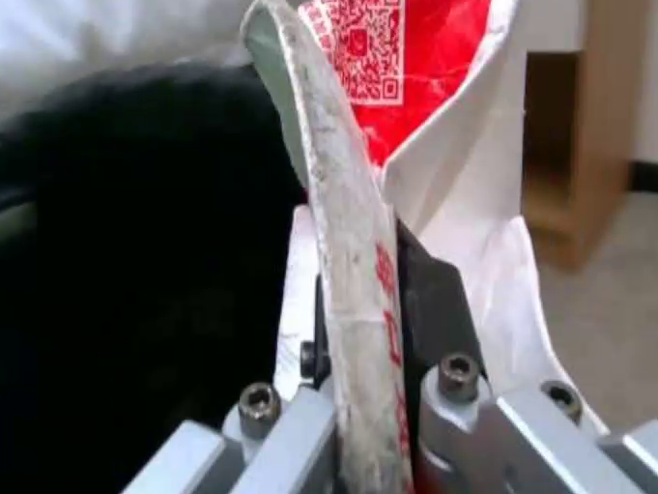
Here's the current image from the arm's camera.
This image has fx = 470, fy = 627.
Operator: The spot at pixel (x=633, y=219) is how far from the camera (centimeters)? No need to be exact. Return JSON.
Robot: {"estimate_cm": 90}
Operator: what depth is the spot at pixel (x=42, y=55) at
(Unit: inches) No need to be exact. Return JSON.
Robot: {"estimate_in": 21}
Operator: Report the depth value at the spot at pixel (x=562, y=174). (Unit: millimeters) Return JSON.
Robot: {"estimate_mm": 902}
